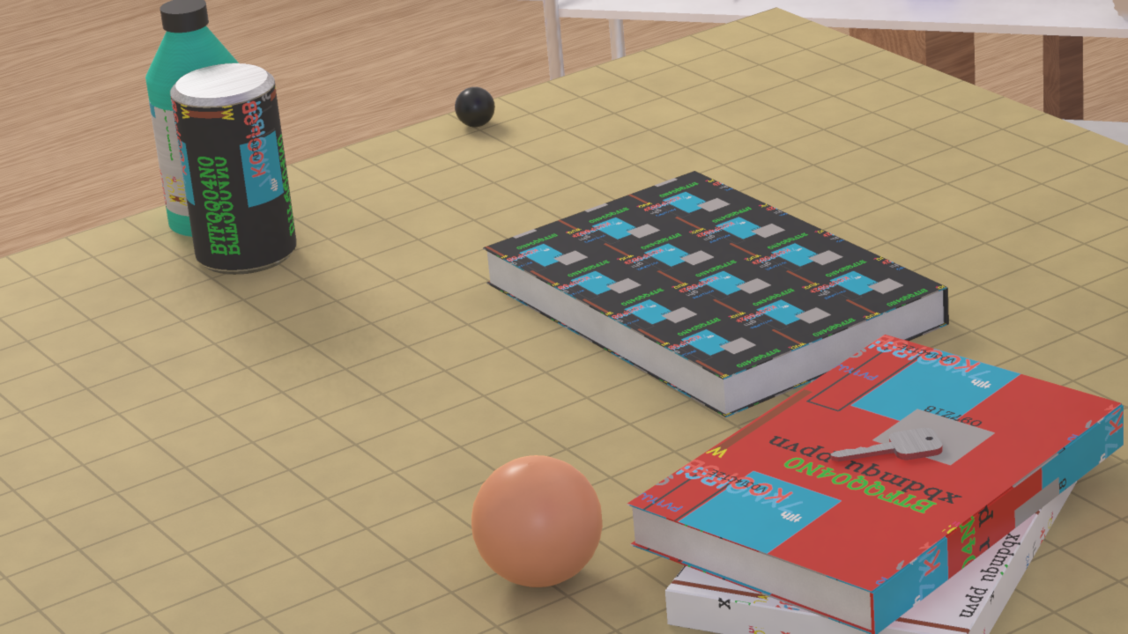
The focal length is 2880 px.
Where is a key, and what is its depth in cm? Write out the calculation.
Location: (899, 446)
Endpoints: (831, 457), (939, 440)
Span in the image = √((939 − 831)² + (457 − 440)²) = 109 px
Real span ≈ 5.7 cm
Depth = focal length × real span ÷ span in the image = 2880 × 5.7 ÷ 109 = 150.6 cm
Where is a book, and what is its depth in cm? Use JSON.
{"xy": [882, 505], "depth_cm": 142.6}
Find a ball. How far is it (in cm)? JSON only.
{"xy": [474, 106], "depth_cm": 201.8}
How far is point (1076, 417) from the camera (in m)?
1.490
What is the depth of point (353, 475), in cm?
159.4
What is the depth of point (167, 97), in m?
1.863
